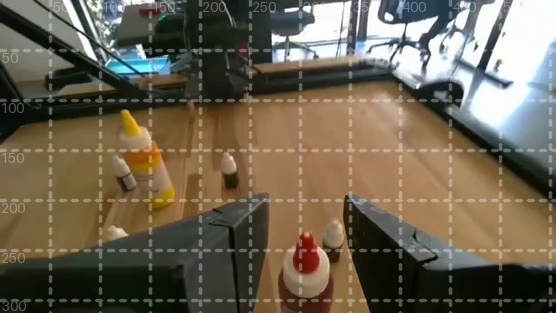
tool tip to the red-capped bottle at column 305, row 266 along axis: 3 cm.
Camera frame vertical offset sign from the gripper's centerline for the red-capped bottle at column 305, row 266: Down.
